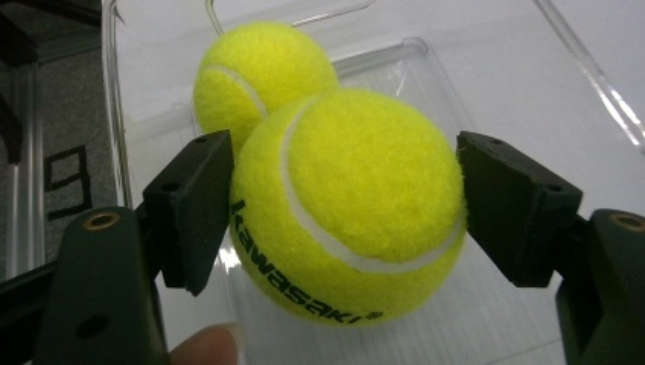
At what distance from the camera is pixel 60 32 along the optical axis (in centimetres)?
110.9

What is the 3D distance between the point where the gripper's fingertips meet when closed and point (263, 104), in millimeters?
42

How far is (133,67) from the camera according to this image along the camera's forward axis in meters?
0.21

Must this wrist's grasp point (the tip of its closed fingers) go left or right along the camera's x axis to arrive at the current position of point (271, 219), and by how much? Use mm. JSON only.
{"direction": "left", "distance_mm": 17}

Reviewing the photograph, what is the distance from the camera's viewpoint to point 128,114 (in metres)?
0.20

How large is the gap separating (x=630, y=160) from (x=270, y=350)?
0.693 feet

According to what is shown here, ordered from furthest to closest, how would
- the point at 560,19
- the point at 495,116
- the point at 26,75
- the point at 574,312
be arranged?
the point at 26,75 > the point at 560,19 > the point at 495,116 > the point at 574,312

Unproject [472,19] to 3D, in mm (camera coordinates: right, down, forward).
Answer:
(98, -107, 215)

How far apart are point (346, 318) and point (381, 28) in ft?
0.62

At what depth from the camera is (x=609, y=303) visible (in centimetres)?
5.8

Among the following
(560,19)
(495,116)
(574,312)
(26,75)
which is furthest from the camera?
(26,75)

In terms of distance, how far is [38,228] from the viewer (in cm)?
86.3

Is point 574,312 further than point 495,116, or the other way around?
point 495,116

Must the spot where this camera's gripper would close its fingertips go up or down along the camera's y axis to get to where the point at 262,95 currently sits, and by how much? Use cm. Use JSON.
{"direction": "up", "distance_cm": 2.9}

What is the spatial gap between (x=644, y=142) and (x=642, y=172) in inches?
0.75

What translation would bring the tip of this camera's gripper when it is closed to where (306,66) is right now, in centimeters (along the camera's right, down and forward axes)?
(-1.1, -4.1, 2.2)

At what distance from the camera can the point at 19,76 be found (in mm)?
1038

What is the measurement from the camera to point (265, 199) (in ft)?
0.28

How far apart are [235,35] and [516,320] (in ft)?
0.58

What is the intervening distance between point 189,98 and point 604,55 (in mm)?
255

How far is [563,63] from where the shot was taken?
0.20m

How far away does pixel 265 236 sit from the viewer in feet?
0.28

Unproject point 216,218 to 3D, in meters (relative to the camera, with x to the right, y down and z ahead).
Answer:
(-0.030, 0.010, 0.092)

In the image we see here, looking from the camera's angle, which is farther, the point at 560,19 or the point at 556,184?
the point at 560,19

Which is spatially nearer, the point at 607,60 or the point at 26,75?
the point at 607,60

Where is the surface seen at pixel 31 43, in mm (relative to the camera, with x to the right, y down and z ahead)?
(-952, -456, 1072)

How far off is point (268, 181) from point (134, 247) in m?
0.03
